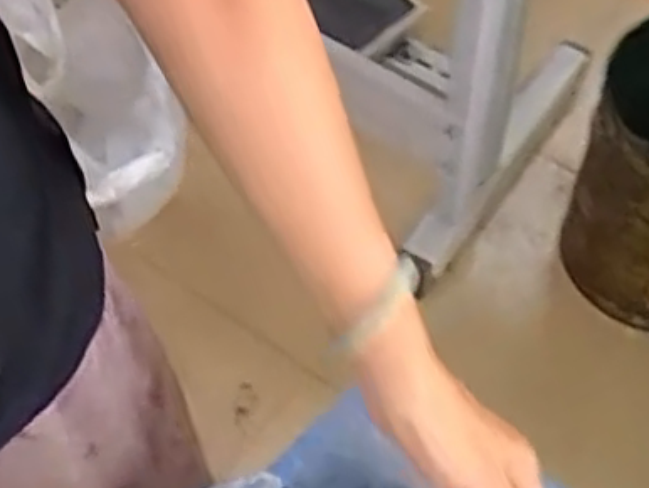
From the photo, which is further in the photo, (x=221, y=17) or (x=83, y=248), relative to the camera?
(x=83, y=248)

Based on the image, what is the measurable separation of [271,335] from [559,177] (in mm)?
543

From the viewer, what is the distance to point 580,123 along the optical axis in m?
1.622

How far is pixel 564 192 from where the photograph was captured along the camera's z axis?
1603mm

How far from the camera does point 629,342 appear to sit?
153.4 cm

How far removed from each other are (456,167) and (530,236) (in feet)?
0.988

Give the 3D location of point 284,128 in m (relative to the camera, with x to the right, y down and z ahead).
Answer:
(-0.018, -0.051, 0.444)

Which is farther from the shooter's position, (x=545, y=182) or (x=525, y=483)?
(x=545, y=182)

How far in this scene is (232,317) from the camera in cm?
147.1

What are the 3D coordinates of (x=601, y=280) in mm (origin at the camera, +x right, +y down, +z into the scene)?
(390, 51, 1408)

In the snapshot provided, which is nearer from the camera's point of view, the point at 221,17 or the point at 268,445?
the point at 221,17

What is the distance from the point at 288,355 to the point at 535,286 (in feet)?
1.413

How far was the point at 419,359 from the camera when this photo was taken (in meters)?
0.486

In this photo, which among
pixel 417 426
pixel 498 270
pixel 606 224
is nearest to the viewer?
pixel 417 426

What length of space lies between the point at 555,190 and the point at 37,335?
1228 mm

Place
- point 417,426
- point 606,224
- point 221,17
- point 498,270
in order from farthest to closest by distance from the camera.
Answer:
point 498,270
point 606,224
point 417,426
point 221,17

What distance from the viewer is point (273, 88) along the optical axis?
0.437 metres

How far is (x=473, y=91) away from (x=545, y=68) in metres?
0.455

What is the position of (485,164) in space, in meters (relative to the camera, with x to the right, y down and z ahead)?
(0.240, -0.119, 1.490)

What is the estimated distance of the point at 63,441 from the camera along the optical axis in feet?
1.935

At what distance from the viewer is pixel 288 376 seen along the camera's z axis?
144.3cm

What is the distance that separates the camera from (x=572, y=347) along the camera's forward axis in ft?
5.151

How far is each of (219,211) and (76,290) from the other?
0.959m
